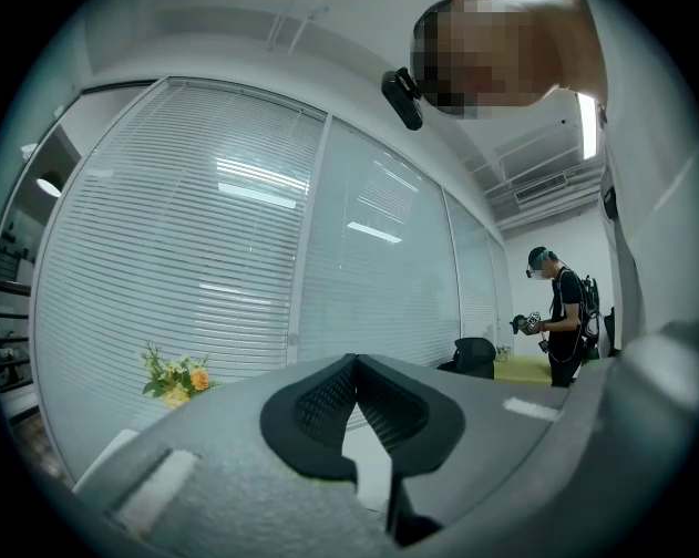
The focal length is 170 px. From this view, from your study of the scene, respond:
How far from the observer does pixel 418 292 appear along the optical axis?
0.84 meters

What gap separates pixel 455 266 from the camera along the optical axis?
1.10 meters

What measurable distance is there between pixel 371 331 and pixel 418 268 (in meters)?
0.45

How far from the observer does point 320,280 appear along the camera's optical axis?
1.960 ft

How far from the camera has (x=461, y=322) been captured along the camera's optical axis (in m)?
1.01

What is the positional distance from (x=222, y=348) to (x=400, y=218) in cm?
97.9

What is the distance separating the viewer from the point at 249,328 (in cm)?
45.9

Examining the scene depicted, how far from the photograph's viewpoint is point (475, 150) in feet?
5.54

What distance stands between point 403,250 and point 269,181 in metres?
0.70

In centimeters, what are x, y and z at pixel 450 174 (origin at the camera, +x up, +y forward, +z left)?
(115.5, 149.1, -110.9)

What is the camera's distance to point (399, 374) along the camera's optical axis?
80 mm

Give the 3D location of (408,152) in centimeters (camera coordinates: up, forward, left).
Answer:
(101.9, 110.5, -46.9)

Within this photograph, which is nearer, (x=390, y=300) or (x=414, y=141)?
(x=390, y=300)

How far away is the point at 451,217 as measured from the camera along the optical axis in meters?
1.23

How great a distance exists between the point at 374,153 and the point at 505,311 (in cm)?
242.6

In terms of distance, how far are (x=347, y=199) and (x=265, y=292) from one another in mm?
532

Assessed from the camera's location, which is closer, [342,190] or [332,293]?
[332,293]

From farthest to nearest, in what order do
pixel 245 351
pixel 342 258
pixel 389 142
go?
pixel 389 142 → pixel 342 258 → pixel 245 351

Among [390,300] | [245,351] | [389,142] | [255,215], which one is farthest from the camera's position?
[389,142]

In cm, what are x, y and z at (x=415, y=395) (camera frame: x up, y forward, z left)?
(-5.1, 6.1, -2.9)

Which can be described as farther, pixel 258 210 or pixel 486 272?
pixel 486 272

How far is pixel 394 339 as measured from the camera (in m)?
0.71

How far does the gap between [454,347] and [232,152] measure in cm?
157.5
